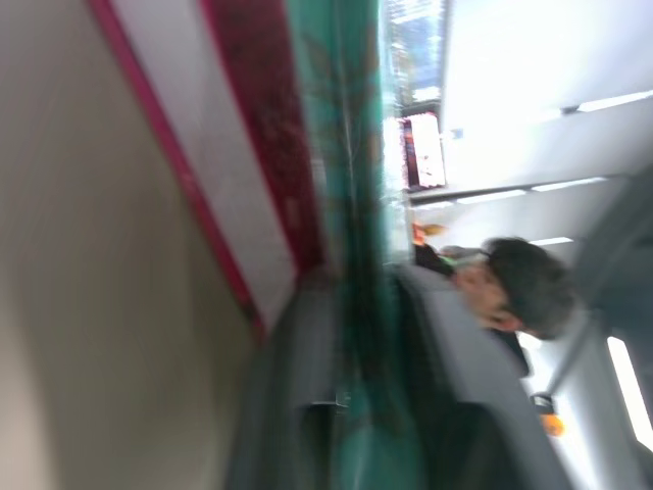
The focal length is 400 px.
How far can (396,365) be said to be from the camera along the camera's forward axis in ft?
0.27

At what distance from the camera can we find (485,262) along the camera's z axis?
0.92 m

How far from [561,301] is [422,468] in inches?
37.58

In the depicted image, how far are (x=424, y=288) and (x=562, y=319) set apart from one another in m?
0.96

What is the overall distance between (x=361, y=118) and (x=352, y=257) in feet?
0.10

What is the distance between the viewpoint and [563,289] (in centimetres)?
88.6

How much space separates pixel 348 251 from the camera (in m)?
0.09

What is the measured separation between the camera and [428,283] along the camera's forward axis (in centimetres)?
8.1

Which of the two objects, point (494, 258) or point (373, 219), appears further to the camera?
point (494, 258)

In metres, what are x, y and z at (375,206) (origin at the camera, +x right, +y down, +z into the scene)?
(0.010, -0.008, 0.083)

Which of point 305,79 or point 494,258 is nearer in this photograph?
point 305,79

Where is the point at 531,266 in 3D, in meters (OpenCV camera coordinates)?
(0.453, 0.045, 0.892)

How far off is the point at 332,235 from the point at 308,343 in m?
0.03

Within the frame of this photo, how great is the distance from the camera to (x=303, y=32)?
7.7 cm

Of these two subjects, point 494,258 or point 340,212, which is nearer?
point 340,212

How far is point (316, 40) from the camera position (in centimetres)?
7.8

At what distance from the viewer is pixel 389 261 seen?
0.09 m

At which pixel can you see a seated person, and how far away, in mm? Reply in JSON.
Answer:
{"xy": [509, 297], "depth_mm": 897}
